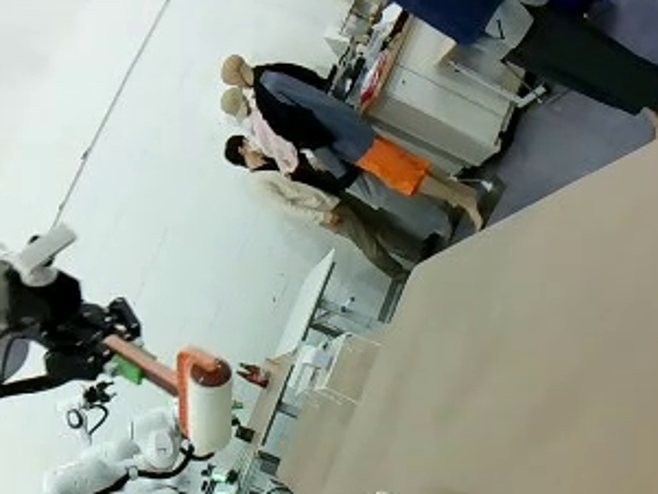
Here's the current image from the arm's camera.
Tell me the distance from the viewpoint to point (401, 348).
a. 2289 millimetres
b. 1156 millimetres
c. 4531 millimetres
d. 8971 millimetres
b

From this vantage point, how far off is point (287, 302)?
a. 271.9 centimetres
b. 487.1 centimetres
b

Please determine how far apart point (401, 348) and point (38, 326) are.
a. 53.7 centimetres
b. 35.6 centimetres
a

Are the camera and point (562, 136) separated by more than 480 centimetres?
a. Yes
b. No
b

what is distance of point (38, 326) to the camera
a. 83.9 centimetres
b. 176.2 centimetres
a

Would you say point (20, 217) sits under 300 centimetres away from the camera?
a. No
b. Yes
a

